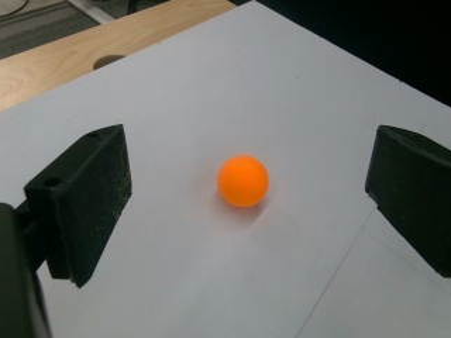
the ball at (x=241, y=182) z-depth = 222 mm.
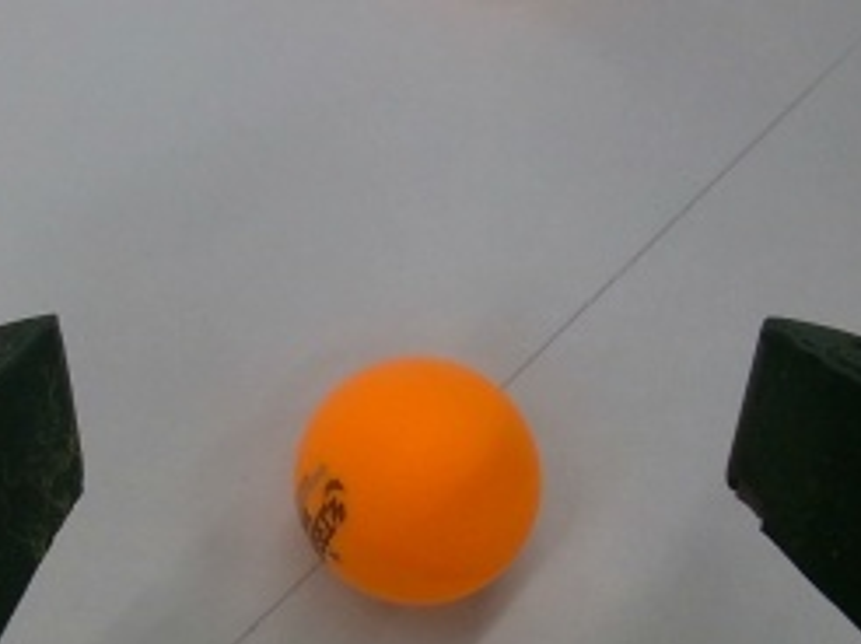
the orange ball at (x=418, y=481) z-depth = 105 mm.
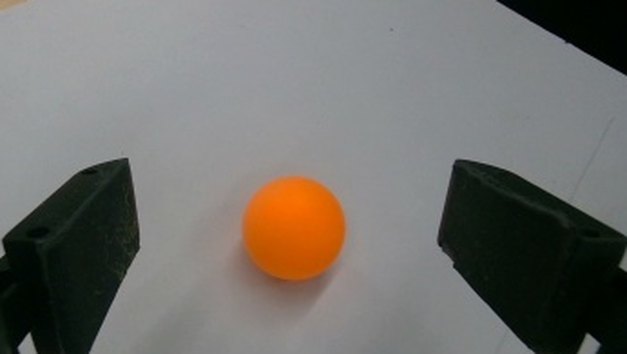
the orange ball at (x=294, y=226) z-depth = 136 mm.
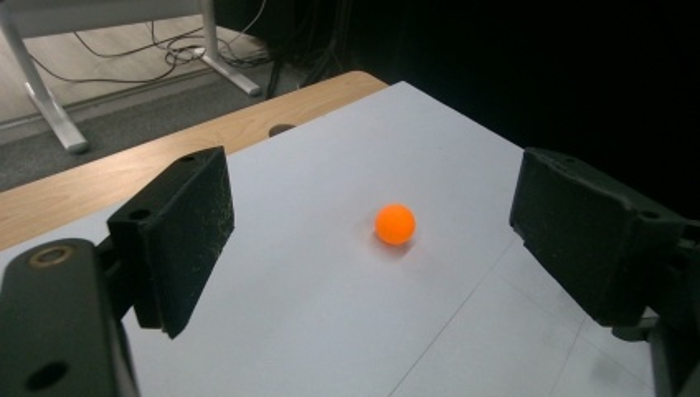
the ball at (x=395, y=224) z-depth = 343 mm.
